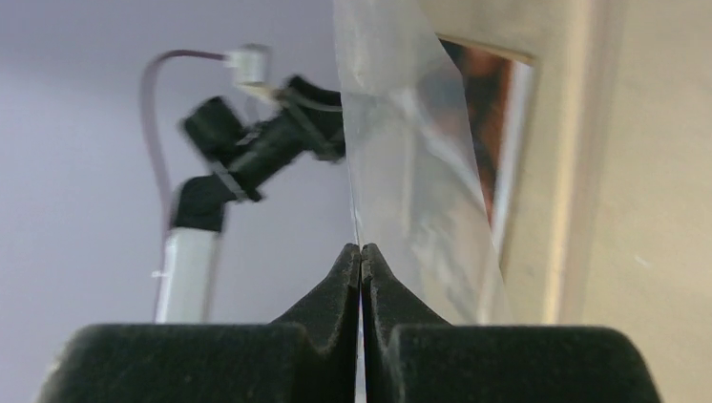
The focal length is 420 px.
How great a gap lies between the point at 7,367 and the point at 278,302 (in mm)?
451

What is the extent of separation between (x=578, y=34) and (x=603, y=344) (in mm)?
386

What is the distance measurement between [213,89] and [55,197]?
0.306 m

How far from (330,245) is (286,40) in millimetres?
380

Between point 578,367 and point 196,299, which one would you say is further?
point 196,299

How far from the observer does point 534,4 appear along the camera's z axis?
391 mm

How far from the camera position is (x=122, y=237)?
706 mm

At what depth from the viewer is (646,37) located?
28.8 cm

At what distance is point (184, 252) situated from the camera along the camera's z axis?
48.4 cm

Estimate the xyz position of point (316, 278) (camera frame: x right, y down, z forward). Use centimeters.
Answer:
(-7.6, 14.9, 80.3)

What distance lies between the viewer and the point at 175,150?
2.324 ft

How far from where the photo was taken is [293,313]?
82 mm

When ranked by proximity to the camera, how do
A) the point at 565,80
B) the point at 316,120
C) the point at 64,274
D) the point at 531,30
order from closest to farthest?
the point at 565,80
the point at 531,30
the point at 316,120
the point at 64,274

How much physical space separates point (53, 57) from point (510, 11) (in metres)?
0.665

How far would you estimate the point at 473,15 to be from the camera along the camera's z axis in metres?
0.487

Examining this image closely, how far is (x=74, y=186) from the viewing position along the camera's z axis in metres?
0.678

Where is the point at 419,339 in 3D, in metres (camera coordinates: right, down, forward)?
(0.005, 0.011, 0.034)

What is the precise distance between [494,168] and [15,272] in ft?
2.479

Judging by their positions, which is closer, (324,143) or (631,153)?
(631,153)

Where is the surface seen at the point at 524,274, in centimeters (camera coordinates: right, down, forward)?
(19.7, 8.5, 47.7)

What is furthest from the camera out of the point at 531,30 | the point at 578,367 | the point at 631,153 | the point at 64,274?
the point at 64,274

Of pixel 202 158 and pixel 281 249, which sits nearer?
pixel 202 158

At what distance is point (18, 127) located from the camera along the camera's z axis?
2.127 feet
